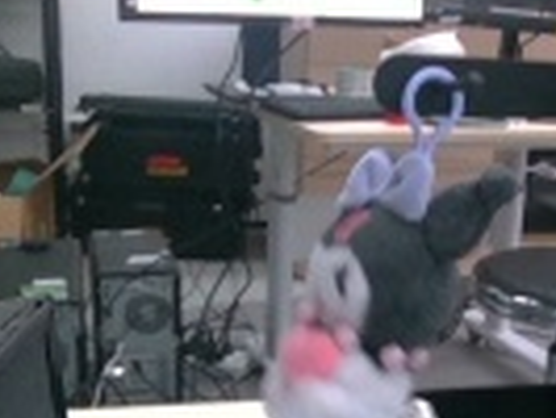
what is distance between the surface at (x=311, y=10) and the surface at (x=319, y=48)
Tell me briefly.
Around 0.9 meters.

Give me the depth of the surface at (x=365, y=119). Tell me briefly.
Roughly 1.6 meters.

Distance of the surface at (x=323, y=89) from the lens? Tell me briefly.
About 1.8 meters from the camera.

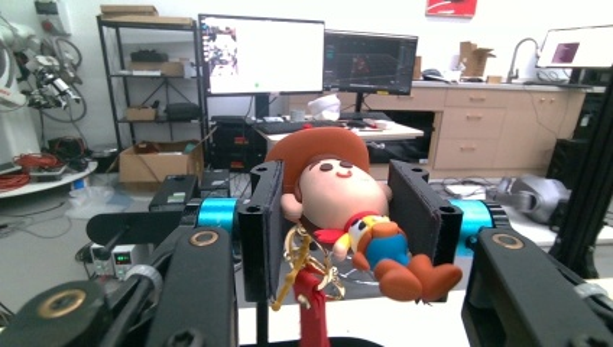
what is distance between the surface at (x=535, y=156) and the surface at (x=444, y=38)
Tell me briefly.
Around 1.4 meters.

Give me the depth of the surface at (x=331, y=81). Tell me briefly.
Roughly 1.8 meters.

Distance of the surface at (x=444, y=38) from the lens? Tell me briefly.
About 2.9 meters from the camera.

